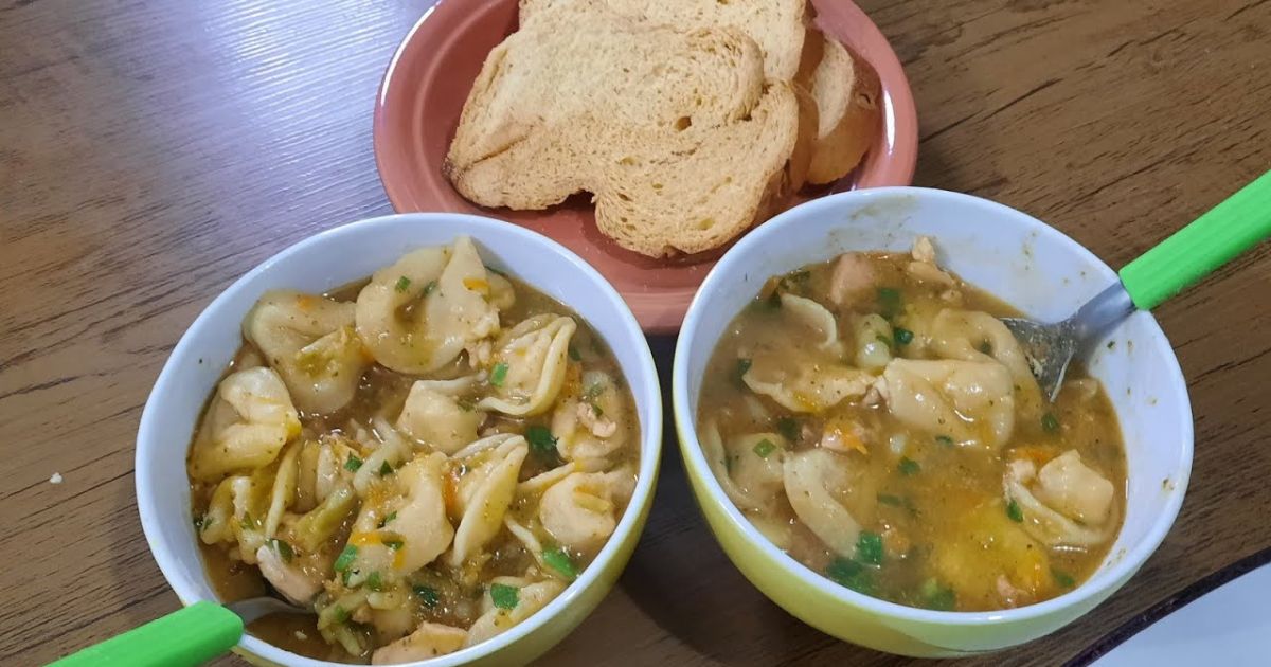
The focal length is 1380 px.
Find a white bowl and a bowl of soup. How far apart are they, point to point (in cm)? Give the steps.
White bowl: pixel (1004, 275), depth ≈ 39.7 cm
Bowl of soup: pixel (924, 425), depth ≈ 37.2 cm
Difference in the image plane ≈ 5.0 cm
Depth difference = 39.7 - 37.2 = 2.5 cm
Total distance = √(difference in the image plane² + depth difference²) = √(5.0² + 2.5²) = 5.6 cm
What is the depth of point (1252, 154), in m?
0.495
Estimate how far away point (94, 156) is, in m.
0.496
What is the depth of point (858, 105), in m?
0.466
